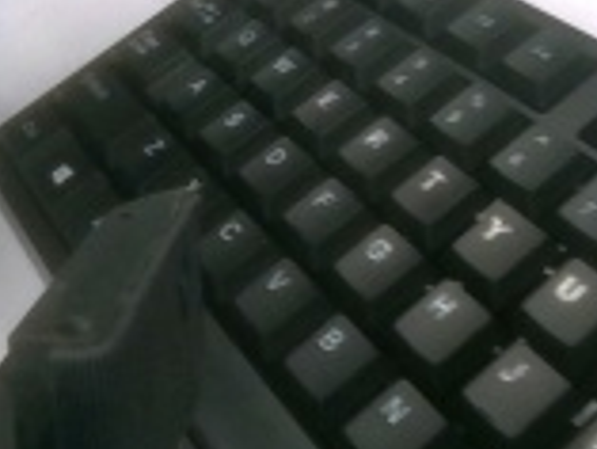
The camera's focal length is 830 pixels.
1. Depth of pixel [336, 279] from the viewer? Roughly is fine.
6 inches.
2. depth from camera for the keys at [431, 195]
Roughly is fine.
7 inches.
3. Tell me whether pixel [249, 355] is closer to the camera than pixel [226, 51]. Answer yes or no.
Yes.
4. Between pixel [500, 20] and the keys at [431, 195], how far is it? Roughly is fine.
2 inches.
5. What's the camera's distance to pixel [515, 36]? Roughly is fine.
7 inches.
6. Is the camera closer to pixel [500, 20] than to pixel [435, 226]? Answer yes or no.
No.
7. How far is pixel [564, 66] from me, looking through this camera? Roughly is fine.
7 inches.
